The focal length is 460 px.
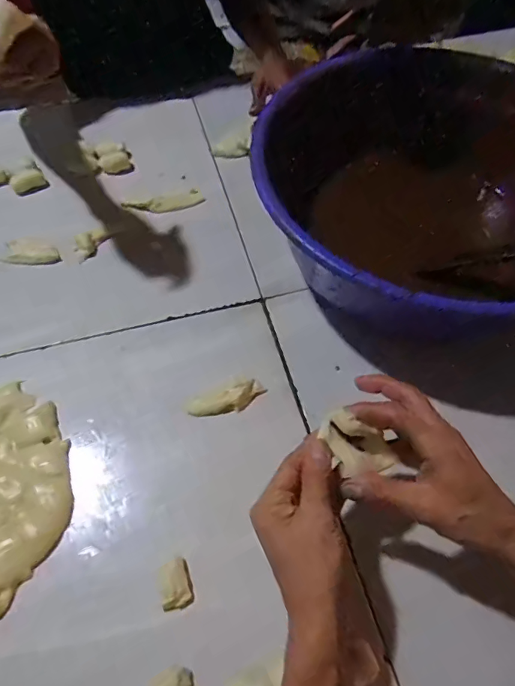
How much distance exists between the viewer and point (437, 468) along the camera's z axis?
332 mm

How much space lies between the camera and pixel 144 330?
1.856ft

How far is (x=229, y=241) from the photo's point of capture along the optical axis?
63.7cm

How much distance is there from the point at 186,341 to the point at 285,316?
12.9 cm

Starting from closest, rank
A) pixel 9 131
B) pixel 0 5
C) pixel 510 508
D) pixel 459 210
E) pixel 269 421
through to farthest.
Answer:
pixel 510 508 → pixel 0 5 → pixel 269 421 → pixel 459 210 → pixel 9 131

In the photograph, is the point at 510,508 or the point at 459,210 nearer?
the point at 510,508

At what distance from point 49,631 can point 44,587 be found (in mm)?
36

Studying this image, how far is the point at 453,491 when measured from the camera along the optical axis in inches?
12.88

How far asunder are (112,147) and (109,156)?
0.047 feet

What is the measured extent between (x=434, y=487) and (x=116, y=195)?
1.905 feet

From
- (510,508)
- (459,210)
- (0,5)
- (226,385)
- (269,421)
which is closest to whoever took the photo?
(510,508)

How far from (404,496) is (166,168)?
595mm

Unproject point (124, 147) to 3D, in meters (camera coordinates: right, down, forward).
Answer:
(-0.206, -0.303, 0.707)

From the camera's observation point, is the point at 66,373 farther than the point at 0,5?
Yes

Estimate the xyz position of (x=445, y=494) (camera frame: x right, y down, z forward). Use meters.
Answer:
(0.135, 0.109, 0.328)

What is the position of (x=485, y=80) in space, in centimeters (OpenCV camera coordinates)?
(30.5, -35.1, 60.8)

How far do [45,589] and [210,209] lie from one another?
0.507 meters

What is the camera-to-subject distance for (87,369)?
0.535 metres

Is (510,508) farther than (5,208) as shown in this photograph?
No

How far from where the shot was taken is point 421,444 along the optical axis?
33.7cm

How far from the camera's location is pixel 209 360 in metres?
0.584

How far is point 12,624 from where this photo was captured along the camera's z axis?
15.77 inches

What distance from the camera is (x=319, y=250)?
432 mm
